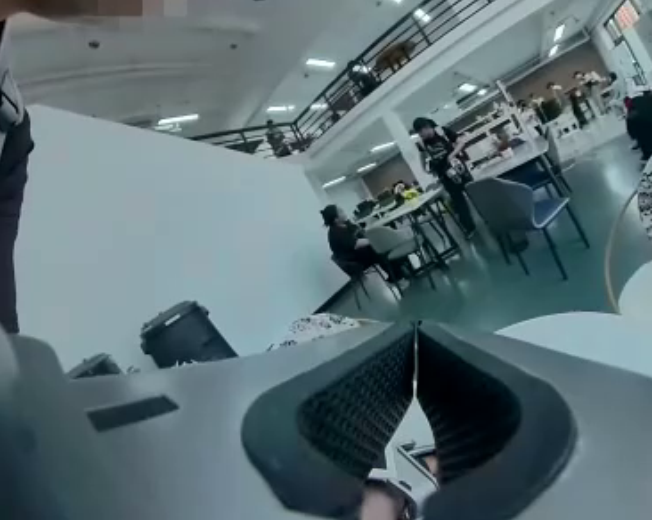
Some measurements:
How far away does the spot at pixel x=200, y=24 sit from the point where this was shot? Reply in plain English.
Estimated at 4.20 metres.
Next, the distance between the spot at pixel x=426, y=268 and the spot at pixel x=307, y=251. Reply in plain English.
Close to 1.64 metres.
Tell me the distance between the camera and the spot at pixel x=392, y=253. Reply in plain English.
Close to 2.49 metres.
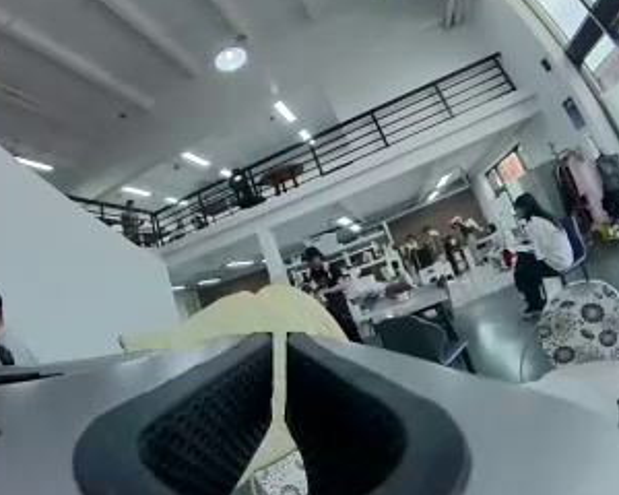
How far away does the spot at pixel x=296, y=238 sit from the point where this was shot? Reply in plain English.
Estimated at 6.50 metres.
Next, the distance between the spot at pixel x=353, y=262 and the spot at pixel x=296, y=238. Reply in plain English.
Close to 1.56 metres.
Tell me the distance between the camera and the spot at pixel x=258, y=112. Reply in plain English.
Close to 5.50 metres.
